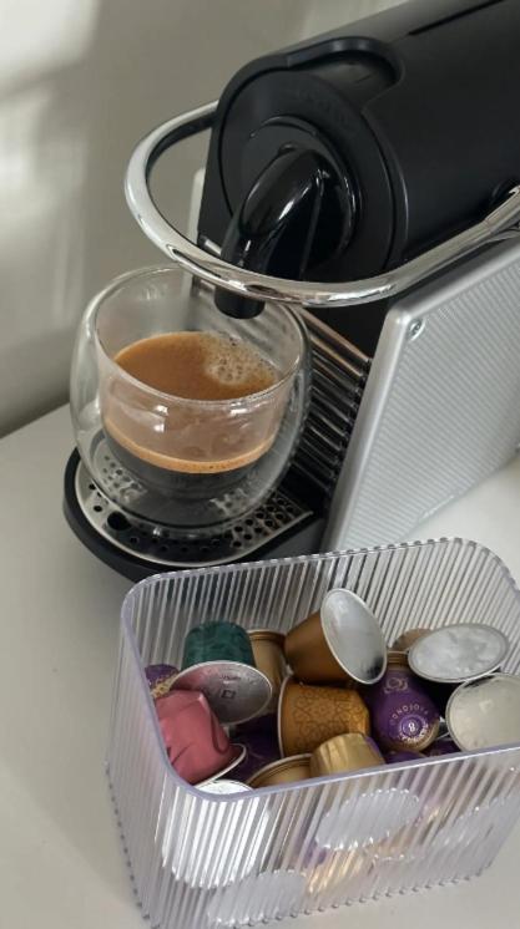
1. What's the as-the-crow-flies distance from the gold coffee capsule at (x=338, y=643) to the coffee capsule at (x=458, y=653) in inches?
1.7in
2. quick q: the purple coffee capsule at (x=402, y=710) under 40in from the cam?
yes
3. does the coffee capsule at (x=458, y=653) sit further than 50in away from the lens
no
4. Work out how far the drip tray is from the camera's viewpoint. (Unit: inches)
26.2in
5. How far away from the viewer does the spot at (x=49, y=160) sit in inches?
27.2in
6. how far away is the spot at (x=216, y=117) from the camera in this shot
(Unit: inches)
24.9in
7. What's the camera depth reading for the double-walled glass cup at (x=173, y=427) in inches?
24.9in
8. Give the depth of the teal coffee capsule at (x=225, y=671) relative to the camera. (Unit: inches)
23.5in
